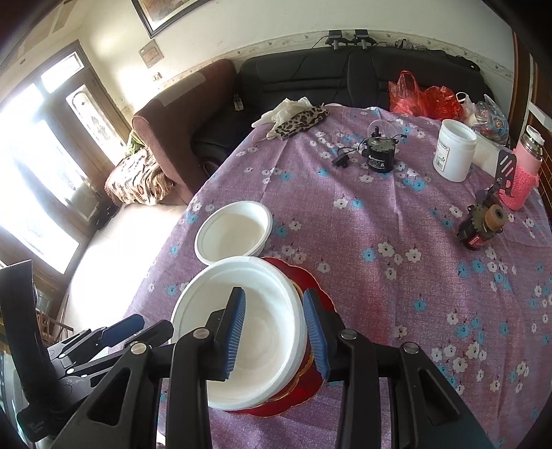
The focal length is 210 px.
1. Report the depth value at the spot at pixel (210, 141). Report lengths in millimetres.
~1213 mm
2. Please report the distance between the lens and the spot at pixel (416, 255). Report lengths in millimetres.
~260 mm
3. Using depth, how far is the spot at pixel (131, 334) from the spot at pixel (415, 183)? Report lengths in millimetres.
~483 mm
4. What depth does the camera see the spot at pixel (131, 334) at? Report lengths in millimetres.
~166 mm
5. Hey, which is nearer the camera, the spot at pixel (247, 99) or the spot at pixel (317, 186)?
The spot at pixel (317, 186)
